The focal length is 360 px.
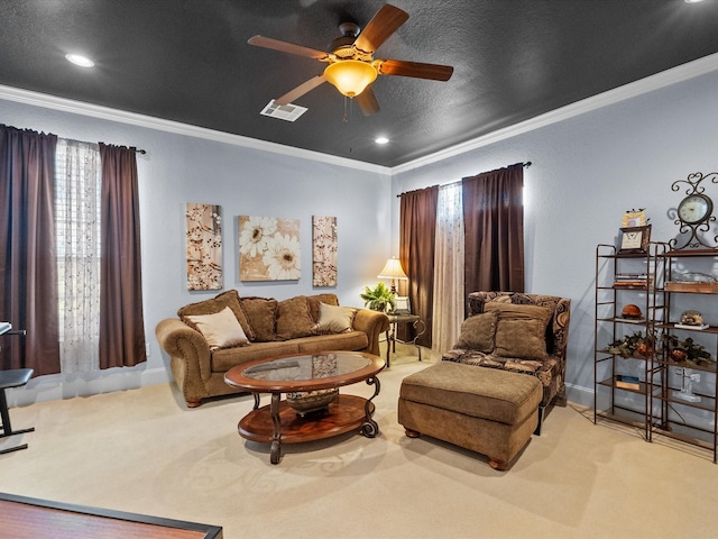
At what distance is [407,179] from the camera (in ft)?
18.3

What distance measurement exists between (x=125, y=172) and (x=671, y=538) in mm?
4994

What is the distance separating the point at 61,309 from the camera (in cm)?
345

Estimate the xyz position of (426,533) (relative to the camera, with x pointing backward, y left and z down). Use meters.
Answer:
(-1.76, -0.34, 1.31)

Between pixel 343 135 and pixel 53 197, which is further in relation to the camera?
pixel 343 135

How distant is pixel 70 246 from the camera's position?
3494mm

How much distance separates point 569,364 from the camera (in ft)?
11.7

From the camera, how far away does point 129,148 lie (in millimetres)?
3754

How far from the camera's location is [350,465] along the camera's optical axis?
2.36 meters

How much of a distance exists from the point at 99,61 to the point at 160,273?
208cm

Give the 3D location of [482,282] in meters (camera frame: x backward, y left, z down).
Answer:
(-4.24, -1.47, 0.15)

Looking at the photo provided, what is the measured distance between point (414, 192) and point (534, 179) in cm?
182

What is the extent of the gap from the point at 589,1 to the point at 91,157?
14.2ft

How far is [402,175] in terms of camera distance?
5.69 metres

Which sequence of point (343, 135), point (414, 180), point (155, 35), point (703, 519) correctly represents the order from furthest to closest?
point (414, 180) → point (343, 135) → point (155, 35) → point (703, 519)

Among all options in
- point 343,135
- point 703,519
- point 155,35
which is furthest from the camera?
point 343,135

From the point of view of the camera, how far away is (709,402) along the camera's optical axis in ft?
8.93

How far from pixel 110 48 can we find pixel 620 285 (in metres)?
4.30

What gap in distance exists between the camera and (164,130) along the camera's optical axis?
156 inches

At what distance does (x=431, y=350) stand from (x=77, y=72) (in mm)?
4800

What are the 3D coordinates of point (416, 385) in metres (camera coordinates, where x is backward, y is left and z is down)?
(-2.67, -0.43, 0.87)

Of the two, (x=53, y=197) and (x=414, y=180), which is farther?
(x=414, y=180)
